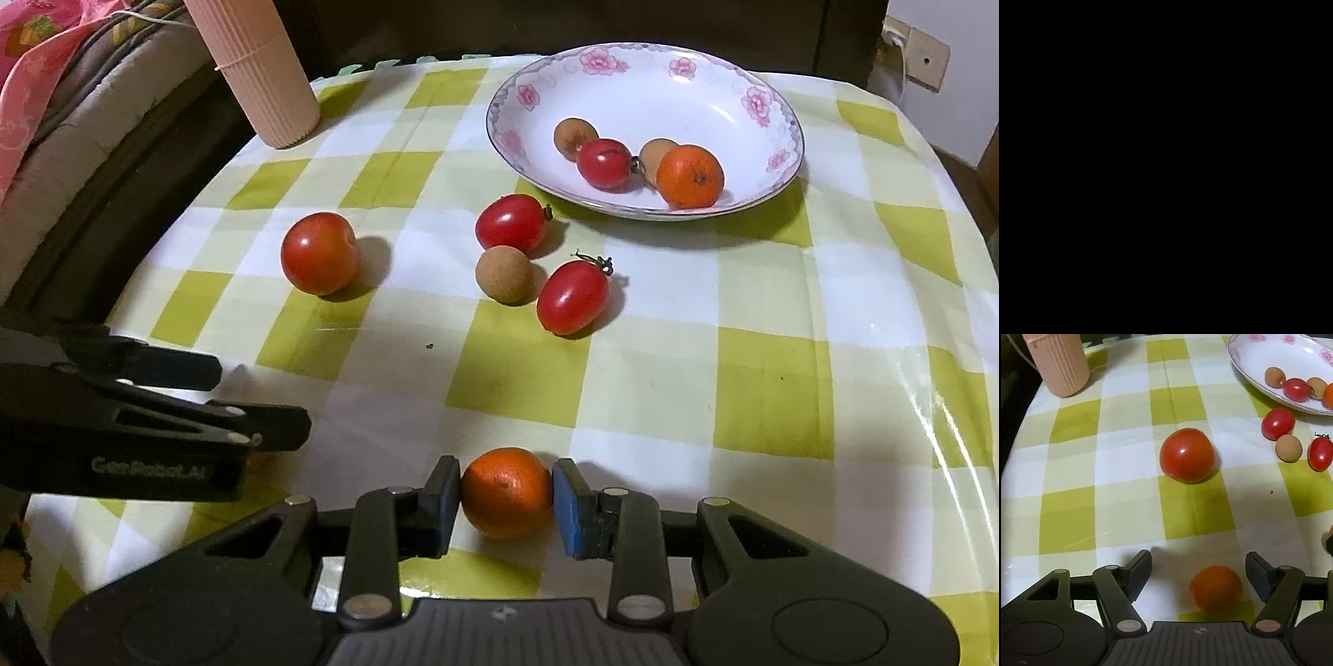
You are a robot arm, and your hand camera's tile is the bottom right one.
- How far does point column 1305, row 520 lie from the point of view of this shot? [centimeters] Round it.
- 18 cm.
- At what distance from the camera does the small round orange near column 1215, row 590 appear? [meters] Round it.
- Around 0.14 m.
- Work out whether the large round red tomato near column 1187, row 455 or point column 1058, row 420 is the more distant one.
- Probably point column 1058, row 420.
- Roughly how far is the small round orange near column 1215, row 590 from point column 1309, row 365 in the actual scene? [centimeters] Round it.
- Roughly 32 cm in a straight line.
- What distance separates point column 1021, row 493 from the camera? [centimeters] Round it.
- Its depth is about 20 cm.
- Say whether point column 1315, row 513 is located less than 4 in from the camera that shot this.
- nope
